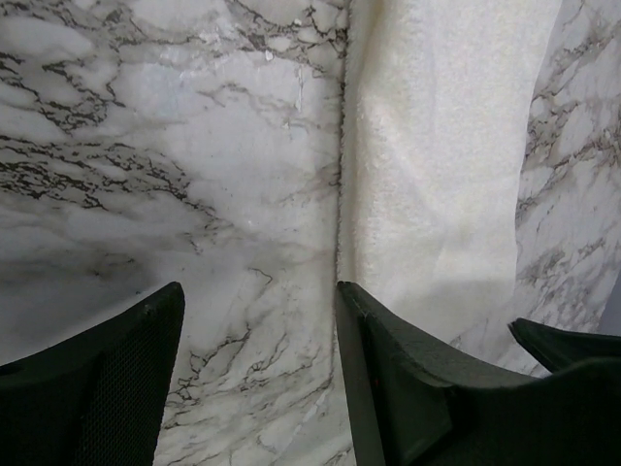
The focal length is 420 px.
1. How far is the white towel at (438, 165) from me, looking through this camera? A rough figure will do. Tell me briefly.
The camera is separated from the white towel at (438, 165) by 23 centimeters.
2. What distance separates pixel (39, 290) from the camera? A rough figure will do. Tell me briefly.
Pixel (39, 290) appears at a camera distance of 13 centimeters.
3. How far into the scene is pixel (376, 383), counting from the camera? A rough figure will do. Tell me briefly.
The distance from the camera to pixel (376, 383) is 10 centimeters.
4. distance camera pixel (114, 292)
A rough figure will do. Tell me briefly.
In camera coordinates, pixel (114, 292) has a depth of 14 centimeters.
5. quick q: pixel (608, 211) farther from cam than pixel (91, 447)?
yes
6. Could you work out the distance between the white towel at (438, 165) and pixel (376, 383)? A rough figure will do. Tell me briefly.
The direct distance between the white towel at (438, 165) and pixel (376, 383) works out to 16 centimeters.
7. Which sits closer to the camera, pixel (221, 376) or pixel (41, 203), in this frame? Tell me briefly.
Between pixel (221, 376) and pixel (41, 203), the one closer to the camera is pixel (41, 203).
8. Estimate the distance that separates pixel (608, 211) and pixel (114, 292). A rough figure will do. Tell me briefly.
In the real scene, pixel (608, 211) and pixel (114, 292) are separated by 57 centimeters, point to point.
